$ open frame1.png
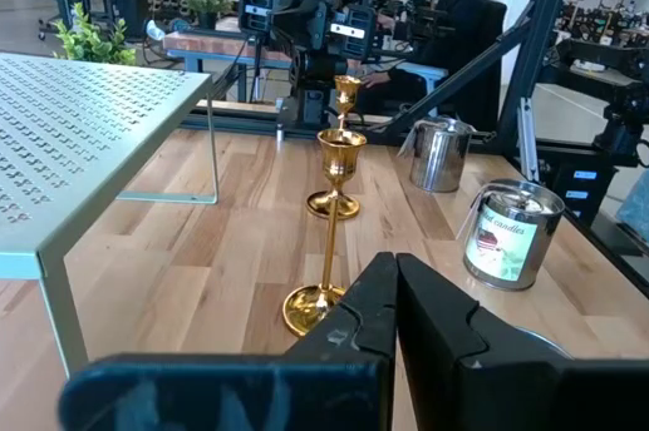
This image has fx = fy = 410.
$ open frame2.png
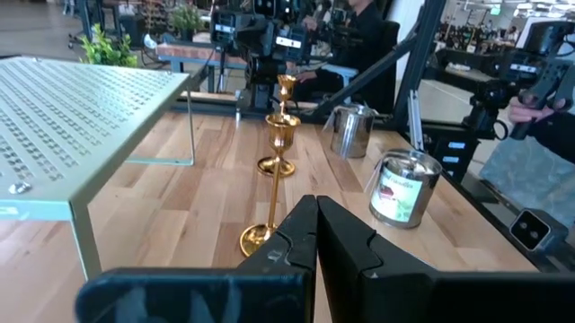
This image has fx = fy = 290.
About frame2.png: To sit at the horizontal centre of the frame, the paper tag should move left.
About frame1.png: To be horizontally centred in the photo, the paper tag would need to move left.
